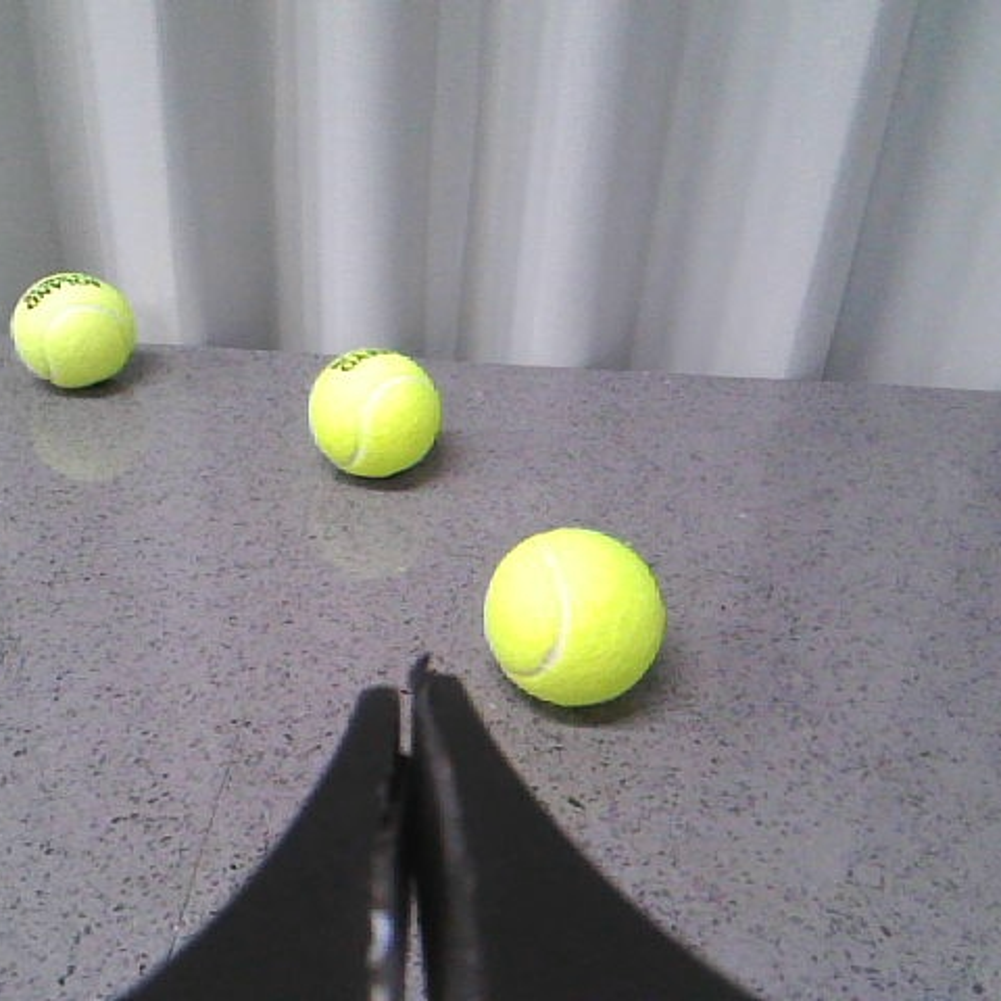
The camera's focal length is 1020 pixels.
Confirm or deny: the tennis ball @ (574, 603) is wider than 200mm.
No.
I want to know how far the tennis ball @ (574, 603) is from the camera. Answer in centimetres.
36.7cm.
